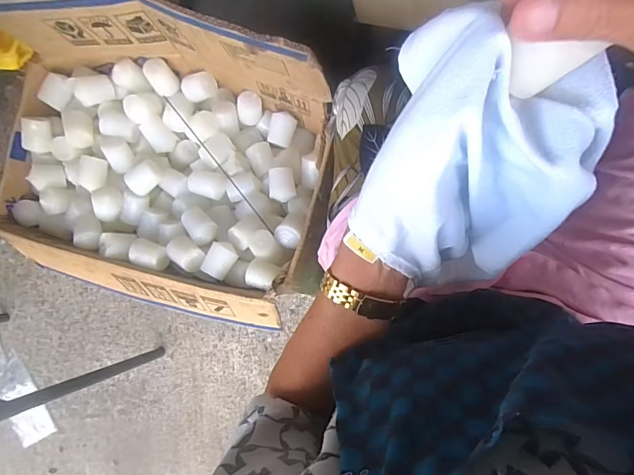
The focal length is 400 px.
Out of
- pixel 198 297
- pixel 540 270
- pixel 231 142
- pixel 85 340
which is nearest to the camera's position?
pixel 540 270

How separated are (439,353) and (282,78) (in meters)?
0.41

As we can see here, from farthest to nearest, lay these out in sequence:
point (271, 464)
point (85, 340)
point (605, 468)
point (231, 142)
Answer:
point (85, 340)
point (231, 142)
point (271, 464)
point (605, 468)

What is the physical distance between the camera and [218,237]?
58.2 centimetres

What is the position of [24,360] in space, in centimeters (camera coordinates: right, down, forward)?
(-81.4, 34.5, 112.2)

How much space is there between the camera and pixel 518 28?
0.16 m

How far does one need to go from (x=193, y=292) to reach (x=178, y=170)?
0.20m

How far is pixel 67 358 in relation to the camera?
111.0 cm

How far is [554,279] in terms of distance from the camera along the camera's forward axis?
1.245 feet

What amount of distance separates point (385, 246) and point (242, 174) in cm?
40.5

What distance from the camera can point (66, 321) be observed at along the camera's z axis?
1.10 meters

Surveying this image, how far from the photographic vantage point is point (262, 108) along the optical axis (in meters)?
0.61

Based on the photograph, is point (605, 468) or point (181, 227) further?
point (181, 227)

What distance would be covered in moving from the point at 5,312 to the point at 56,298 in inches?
6.37

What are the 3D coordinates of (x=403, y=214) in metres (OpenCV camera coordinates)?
(0.047, -0.012, 0.215)

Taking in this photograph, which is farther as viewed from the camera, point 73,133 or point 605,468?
point 73,133

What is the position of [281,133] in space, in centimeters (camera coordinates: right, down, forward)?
(-5.1, -15.2, 60.6)

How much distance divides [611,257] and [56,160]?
725 mm

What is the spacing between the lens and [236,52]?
49.4cm

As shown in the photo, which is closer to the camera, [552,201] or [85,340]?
[552,201]

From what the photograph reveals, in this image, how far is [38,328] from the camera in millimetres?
1107

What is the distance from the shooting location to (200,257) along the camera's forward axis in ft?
1.79

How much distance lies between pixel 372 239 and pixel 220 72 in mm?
457
